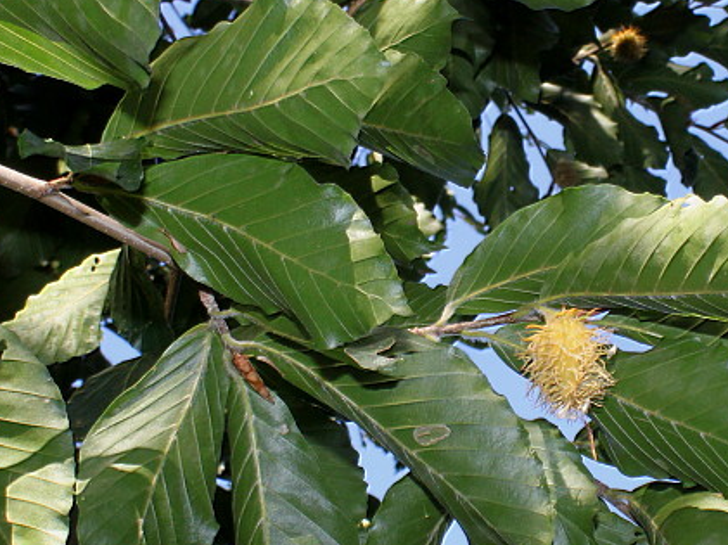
Operator: Please check if the spiky seed husk at (x=568, y=362)'s width goes beyond 5 cm. (yes/no)
Robot: No
